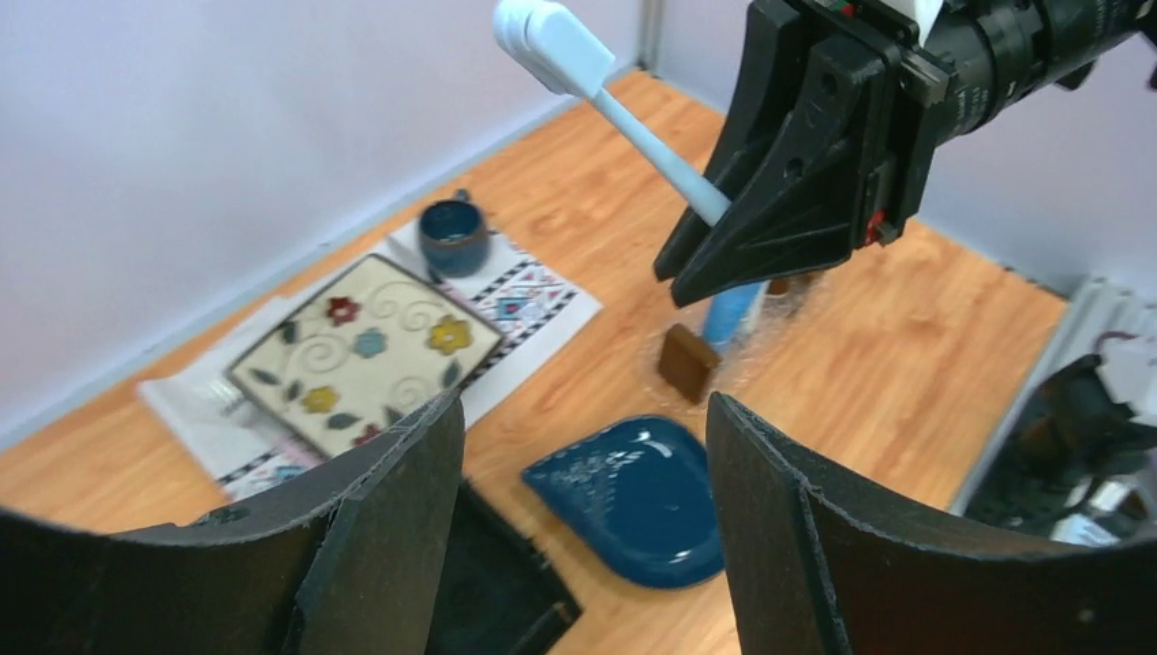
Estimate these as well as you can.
which of the brown wooden block located at [688, 360] and the toothbrush does the camera see from farther away The brown wooden block
Can the hand, opened 0.04 meters, get around the brown wooden block located at [688, 360]? (yes/no) No
How far off is the toothbrush located at [547, 41] from the brown wooden block located at [688, 360]? 0.458 meters
